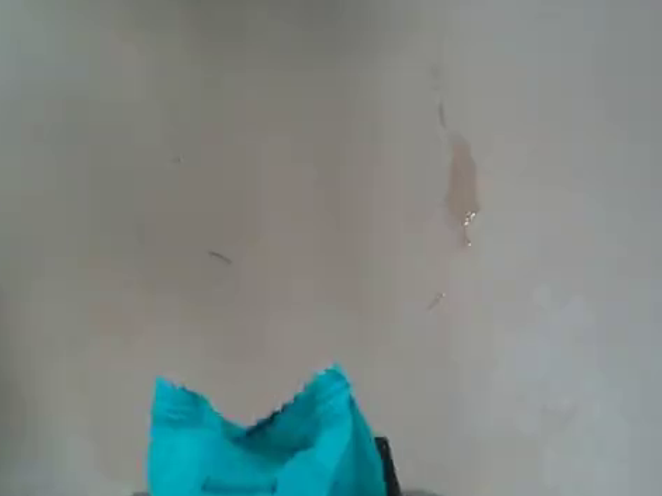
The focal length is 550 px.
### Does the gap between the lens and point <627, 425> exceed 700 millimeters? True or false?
false

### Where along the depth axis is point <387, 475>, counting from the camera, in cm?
Maybe 12 centimeters.

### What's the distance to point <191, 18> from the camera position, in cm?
Roughly 42 centimeters from the viewpoint.

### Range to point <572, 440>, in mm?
437 millimeters, roughly.

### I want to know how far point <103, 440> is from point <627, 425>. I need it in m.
About 0.49 meters, straight-line.

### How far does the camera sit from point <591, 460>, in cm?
Around 44 centimeters.

